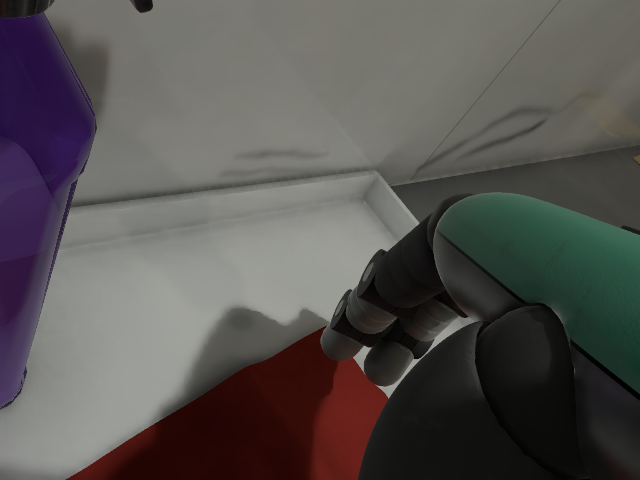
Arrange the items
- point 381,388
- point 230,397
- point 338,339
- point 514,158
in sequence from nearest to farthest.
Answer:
point 338,339, point 230,397, point 381,388, point 514,158

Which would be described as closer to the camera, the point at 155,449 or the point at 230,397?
the point at 155,449

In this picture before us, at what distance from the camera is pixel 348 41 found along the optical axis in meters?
0.30

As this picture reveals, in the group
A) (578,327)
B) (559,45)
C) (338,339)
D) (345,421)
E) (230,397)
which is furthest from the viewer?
(559,45)

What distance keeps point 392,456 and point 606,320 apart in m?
0.05

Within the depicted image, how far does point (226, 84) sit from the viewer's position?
275 mm

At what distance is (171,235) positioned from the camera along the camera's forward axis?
33.2cm

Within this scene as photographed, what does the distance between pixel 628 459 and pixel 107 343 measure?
0.24m

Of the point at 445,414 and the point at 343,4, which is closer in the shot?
the point at 445,414

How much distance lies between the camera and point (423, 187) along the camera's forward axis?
54.0 centimetres

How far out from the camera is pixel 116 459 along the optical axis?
9.11 inches

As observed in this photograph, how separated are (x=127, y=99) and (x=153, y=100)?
0.01 meters

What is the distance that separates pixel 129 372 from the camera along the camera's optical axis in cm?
26.2

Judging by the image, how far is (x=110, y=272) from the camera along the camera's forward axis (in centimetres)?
29.3

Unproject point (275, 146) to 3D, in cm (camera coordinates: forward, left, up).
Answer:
(34.6, 2.9, 6.0)

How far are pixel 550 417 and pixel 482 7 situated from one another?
33.4 centimetres

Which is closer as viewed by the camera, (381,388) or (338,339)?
(338,339)

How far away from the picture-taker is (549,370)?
0.283 ft

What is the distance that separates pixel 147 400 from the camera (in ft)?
0.84

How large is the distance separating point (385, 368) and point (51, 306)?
0.17 m

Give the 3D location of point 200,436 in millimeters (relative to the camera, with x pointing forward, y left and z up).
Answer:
(256, 57, -94)

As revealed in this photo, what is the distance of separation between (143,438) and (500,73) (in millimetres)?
390

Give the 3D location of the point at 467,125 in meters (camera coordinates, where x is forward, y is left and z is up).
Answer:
(0.503, -0.139, 0.108)
